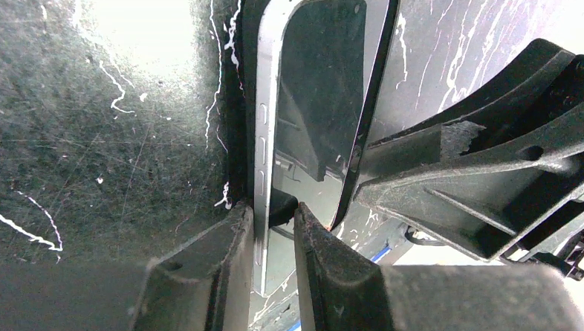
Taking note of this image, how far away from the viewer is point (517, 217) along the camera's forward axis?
0.531 feet

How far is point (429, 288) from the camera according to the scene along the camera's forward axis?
3.3 cm

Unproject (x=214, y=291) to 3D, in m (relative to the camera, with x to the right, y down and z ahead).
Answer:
(-0.012, 0.020, 0.050)

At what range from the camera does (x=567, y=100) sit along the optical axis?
0.526ft

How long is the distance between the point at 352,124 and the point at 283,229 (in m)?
0.065

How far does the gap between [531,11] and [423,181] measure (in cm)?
26.0

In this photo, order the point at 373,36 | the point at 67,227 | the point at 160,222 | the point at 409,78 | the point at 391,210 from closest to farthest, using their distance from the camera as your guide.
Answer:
the point at 67,227 → the point at 160,222 → the point at 373,36 → the point at 391,210 → the point at 409,78

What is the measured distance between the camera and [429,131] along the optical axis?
18.7cm

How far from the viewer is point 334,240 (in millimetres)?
95

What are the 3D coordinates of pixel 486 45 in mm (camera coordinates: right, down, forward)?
(160, -99, 269)

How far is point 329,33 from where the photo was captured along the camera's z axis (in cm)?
12.2

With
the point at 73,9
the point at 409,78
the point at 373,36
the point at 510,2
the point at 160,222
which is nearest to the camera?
the point at 73,9

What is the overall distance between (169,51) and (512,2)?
28.7 cm

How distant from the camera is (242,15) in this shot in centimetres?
10.3

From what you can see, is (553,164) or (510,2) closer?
(553,164)

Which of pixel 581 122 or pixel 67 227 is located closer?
pixel 67 227

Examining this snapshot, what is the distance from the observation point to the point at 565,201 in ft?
0.481

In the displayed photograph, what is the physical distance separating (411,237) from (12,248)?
0.385 m

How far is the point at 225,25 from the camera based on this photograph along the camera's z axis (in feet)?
0.328

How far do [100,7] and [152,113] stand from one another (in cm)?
3.2

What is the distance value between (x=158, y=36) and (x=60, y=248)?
7.3cm

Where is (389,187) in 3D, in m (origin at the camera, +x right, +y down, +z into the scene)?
(0.050, 0.011, 0.167)

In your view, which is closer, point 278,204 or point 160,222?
point 160,222
